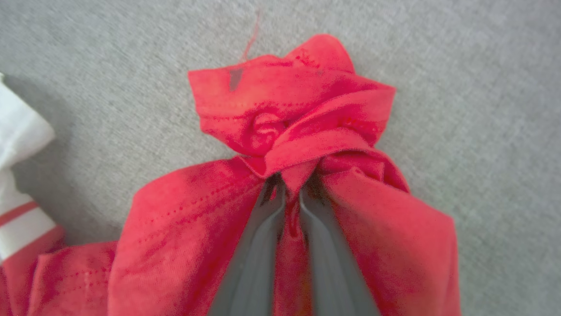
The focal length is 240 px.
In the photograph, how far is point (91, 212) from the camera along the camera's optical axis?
115 millimetres

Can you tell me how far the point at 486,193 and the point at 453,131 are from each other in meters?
0.03

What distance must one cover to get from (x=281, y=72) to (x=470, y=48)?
0.09 metres

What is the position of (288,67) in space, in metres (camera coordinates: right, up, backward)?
(0.003, 0.033, -0.085)

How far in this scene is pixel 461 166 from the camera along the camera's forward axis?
10.3cm

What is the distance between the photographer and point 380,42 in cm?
10.3

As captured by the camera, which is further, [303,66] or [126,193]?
[126,193]

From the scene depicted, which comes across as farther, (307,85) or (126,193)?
(126,193)

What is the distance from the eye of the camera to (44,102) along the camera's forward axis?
0.370 feet

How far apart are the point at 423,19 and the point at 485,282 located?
12.8 centimetres

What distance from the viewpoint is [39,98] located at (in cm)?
11.3

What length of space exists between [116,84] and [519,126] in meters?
0.19

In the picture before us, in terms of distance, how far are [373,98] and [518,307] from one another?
0.13m

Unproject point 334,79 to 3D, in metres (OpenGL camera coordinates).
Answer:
(0.020, 0.029, -0.085)

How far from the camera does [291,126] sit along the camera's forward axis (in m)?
0.08

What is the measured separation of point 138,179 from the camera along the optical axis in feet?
0.37

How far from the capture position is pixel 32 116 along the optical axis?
0.320 ft

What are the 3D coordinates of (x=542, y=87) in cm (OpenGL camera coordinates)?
(12.3, 3.3, -10.0)

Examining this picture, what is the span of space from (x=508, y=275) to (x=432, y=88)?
9.8cm

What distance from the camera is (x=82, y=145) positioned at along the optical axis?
4.45 inches
